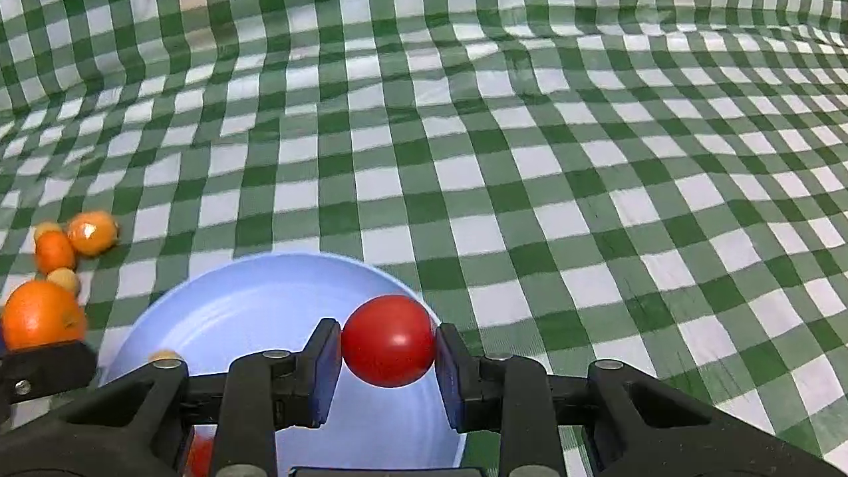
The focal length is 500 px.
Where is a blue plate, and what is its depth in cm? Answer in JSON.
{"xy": [254, 303], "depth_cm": 29.2}
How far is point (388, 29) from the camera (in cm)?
54.6
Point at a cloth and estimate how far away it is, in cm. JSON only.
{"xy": [517, 42], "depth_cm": 49.2}
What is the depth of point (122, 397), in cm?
7.7
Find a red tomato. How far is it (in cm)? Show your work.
Location: (387, 339)
Edge pixels: (385, 295), (389, 387)
Size in pixels = √((389 - 385)² + (387 - 295)²) = 92 px
Real size ≈ 2.7 cm
Depth = focal length × real size / size in pixels = 500 × 2.7 / 92 = 14.7 cm
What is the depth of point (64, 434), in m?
0.057
